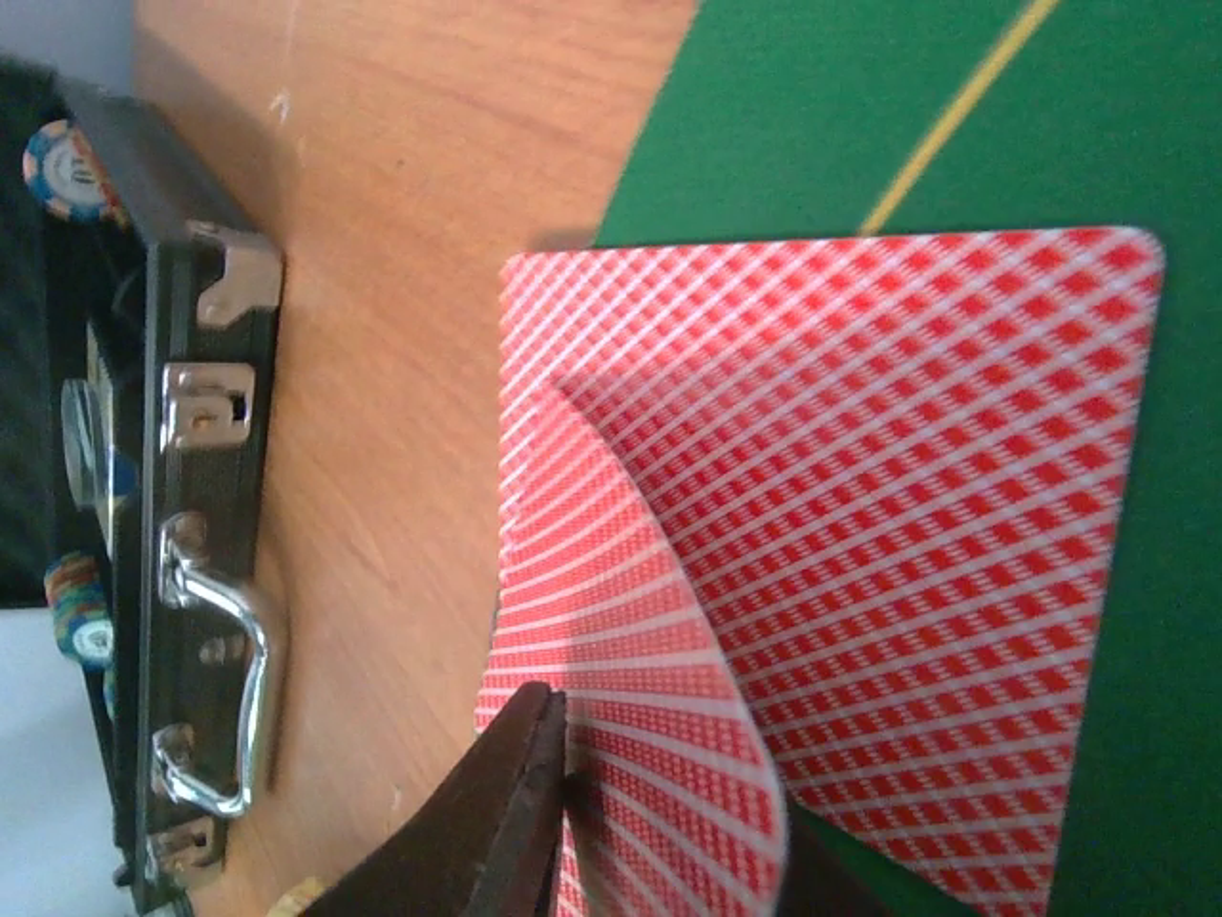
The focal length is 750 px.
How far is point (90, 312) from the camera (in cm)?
33.6
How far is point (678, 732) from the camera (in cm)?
8.1
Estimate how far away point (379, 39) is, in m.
0.155
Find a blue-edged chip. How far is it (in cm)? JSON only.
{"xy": [65, 182], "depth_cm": 30.8}
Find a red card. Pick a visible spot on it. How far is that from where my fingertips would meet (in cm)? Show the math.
Where the fingertips would meet: pixel (620, 722), depth: about 9.5 cm
Red card: pixel (871, 434), depth: about 7.4 cm
Forward = object depth - fingertip depth = 7.4 - 9.5 = -2.1 cm
Right of the fingertips: about 2.5 cm
Down from the fingertips: about -3.6 cm
Total distance = sqrt(forward^2 + right^2 + down^2) = sqrt((-2.1)^2 + 2.5^2 + (-3.6)^2) = 4.9 cm
